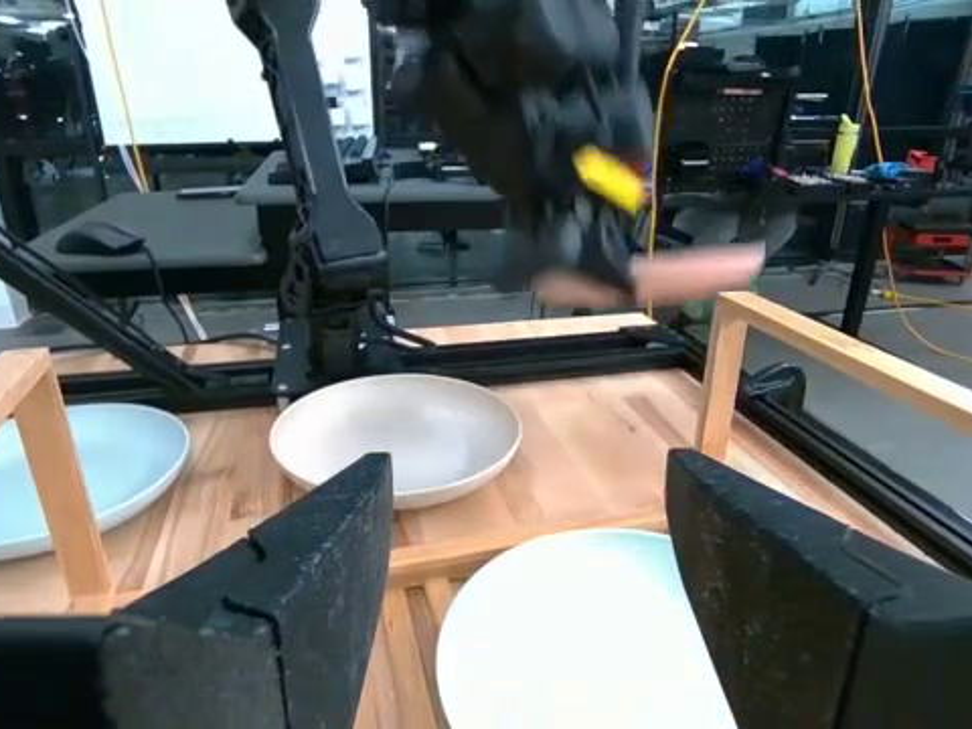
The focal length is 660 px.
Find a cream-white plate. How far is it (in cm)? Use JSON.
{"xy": [428, 418], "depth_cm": 58.9}
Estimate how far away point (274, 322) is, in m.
0.829
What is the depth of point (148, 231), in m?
1.000
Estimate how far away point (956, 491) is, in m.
1.970
